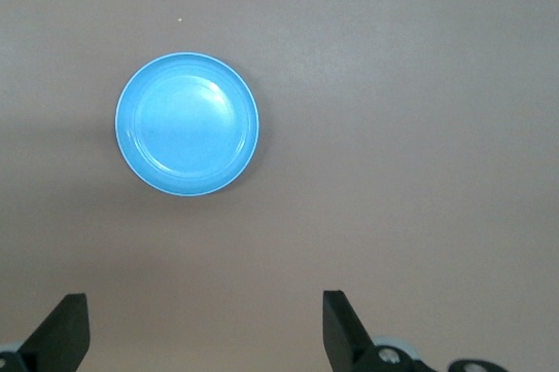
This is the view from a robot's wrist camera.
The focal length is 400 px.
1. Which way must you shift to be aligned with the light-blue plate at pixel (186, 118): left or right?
left
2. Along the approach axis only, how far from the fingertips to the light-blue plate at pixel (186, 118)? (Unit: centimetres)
about 40.4 cm
